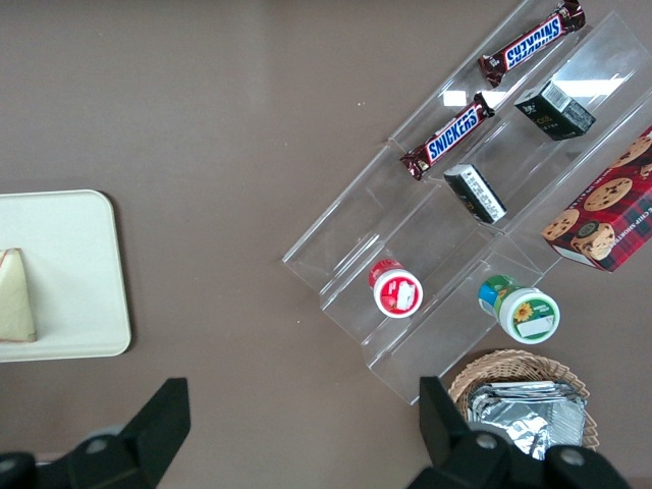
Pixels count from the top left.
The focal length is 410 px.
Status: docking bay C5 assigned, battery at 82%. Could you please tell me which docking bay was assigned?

The assigned docking bay is C5.

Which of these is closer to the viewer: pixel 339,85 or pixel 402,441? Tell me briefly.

That would be pixel 339,85.

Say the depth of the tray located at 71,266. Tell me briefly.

Roughly 621 mm from the viewpoint.

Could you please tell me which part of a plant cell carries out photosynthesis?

The chloroplast

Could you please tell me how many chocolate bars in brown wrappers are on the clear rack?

There are two chocolate bars in brown wrappers on the clear rack.

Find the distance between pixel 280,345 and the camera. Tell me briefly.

Depth: 633 mm.

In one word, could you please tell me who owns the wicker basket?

Unknown

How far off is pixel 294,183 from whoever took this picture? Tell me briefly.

Roughly 594 mm from the viewpoint.

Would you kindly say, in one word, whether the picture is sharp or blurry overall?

Sharp

